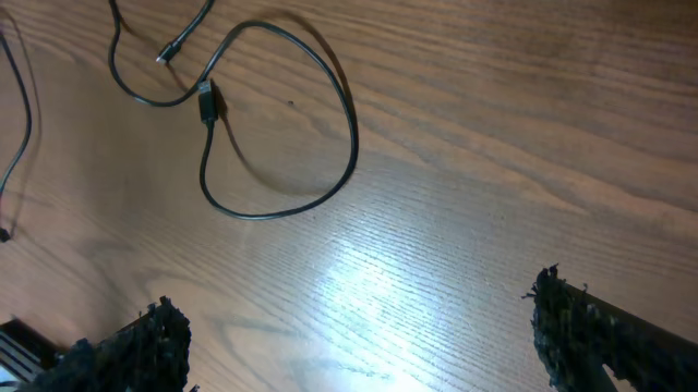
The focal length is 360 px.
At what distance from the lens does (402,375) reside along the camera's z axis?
0.29 m

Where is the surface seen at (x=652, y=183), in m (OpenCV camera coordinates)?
(0.187, -0.007, 0.213)

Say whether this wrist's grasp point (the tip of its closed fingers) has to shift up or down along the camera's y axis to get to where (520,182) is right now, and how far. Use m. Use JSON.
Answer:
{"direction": "up", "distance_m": 0.043}

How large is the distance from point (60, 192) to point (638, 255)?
0.58 m

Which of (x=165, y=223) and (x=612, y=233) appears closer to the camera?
(x=612, y=233)

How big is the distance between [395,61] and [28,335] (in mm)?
615

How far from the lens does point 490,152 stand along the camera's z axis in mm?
245

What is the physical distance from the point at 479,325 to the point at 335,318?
11.9 centimetres

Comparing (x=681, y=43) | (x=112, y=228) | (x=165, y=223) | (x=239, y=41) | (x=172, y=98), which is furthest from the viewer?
(x=112, y=228)

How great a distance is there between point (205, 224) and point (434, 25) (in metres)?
0.27

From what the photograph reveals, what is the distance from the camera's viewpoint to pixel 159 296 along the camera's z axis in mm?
392

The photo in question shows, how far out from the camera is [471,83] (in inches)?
9.56

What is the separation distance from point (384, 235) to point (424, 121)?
94 millimetres

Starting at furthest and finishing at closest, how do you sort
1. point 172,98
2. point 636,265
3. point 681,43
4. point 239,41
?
point 172,98
point 239,41
point 636,265
point 681,43

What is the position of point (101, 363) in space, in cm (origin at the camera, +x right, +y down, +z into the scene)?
(-4.7, 3.2, 6.7)

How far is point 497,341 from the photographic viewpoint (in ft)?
0.86

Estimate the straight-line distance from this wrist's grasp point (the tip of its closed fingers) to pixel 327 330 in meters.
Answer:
0.24

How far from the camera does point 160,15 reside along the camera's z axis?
0.34 metres

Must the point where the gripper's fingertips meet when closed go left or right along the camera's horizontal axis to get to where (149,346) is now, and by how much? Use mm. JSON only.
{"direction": "left", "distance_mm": 46}

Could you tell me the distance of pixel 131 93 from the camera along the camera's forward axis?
0.36 metres

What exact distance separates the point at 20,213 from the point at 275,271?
40.2cm

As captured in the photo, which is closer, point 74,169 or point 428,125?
point 428,125

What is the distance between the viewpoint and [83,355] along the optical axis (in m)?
0.07

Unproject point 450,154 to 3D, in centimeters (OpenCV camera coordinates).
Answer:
(7.6, -2.9, 25.4)

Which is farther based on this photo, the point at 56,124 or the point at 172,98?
the point at 56,124

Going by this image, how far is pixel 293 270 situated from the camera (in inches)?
12.59

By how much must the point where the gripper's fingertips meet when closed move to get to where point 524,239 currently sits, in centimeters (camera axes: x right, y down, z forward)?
(12.4, -0.4, 15.0)
